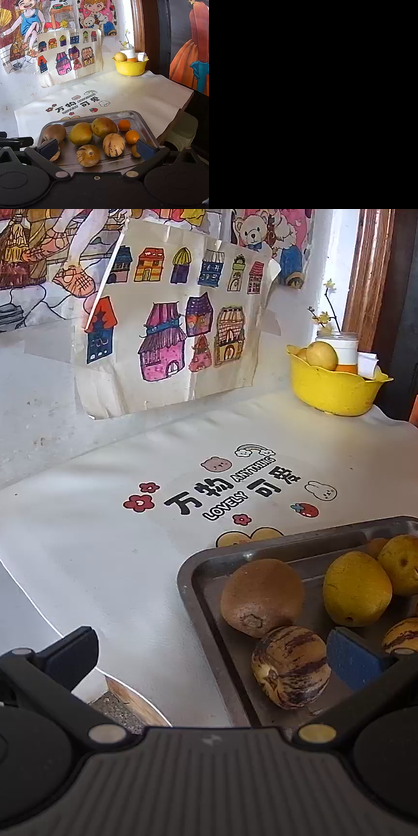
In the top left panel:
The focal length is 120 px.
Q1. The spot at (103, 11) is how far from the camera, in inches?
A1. Approximately 21.2 in.

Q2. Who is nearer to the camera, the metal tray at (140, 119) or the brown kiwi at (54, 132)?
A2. The brown kiwi is closest.

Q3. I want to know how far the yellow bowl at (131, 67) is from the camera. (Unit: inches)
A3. Its depth is about 23.9 in.

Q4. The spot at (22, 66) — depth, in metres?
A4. Depth: 0.419 m.

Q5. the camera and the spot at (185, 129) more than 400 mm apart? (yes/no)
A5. yes

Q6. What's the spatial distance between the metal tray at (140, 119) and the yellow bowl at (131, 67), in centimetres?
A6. Looks like 36.0 cm.

